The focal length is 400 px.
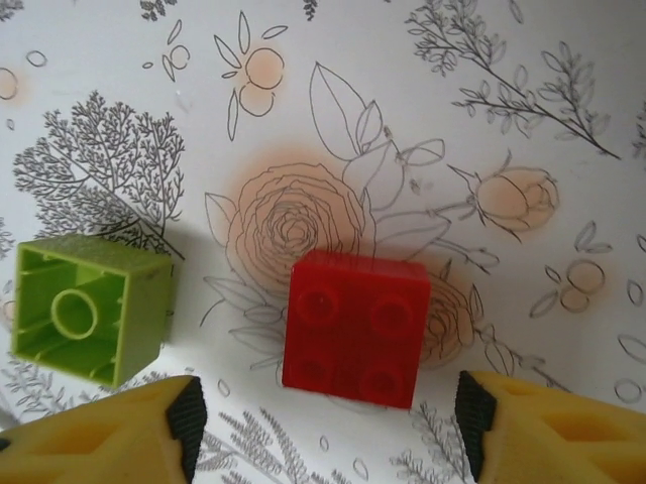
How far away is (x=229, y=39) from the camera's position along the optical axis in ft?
0.34

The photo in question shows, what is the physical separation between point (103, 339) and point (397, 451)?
90 millimetres

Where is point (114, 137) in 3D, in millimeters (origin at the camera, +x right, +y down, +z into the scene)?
(-61, -30, 114)

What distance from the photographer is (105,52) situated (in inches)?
4.33

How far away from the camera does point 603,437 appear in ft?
0.22

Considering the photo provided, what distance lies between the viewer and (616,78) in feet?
0.29

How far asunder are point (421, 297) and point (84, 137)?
4.17 inches

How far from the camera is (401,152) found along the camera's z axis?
0.330 feet

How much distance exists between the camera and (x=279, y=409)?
11.8 centimetres

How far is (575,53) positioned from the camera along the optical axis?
9.0 cm

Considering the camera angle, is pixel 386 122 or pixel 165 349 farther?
pixel 165 349

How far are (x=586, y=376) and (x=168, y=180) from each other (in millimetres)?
125

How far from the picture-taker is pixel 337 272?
0.288 ft

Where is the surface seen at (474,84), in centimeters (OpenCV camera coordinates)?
(3.6, -3.8, 9.5)

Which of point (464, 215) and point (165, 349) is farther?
point (165, 349)

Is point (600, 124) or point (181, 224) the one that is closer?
point (600, 124)

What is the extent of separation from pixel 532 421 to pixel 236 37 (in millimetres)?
109

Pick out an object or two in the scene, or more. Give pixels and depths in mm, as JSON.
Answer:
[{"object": "floral table", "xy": [525, 131], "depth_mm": 95}]
